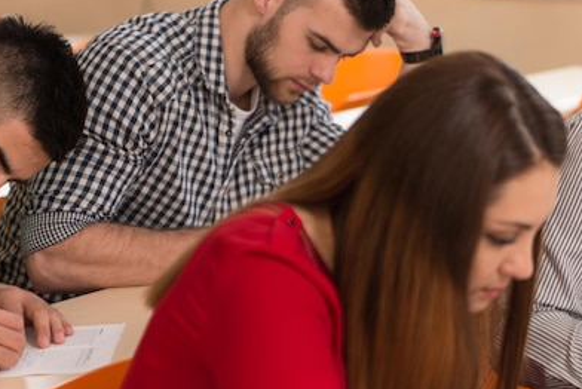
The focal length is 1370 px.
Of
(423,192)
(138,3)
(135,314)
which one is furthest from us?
(138,3)

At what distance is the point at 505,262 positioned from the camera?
1460 mm

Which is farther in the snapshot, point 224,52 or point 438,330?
point 224,52

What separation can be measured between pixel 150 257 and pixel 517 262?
124cm

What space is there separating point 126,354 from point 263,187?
78 cm

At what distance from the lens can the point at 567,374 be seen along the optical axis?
193 cm

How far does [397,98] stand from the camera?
142cm

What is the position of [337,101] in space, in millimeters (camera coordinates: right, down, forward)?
(150, -297, 4381)

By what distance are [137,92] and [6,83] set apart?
482mm

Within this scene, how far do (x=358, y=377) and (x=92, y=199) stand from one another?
1.22m

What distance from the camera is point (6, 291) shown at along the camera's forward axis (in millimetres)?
2380

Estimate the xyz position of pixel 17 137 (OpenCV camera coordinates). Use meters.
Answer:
(-0.43, -0.09, 2.19)

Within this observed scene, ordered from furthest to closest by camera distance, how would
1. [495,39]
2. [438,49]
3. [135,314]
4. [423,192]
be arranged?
[495,39] → [438,49] → [135,314] → [423,192]

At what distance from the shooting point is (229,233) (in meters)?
1.45

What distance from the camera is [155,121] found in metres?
2.68

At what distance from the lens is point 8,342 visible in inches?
83.3

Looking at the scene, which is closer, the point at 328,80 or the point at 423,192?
the point at 423,192

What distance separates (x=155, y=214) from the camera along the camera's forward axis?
275cm

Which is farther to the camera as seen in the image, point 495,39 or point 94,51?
point 495,39

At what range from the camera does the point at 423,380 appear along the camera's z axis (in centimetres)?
148

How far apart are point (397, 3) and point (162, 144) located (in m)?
0.73

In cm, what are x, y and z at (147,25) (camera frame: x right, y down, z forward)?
(-29, -34, 278)

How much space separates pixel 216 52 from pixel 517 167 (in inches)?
55.8
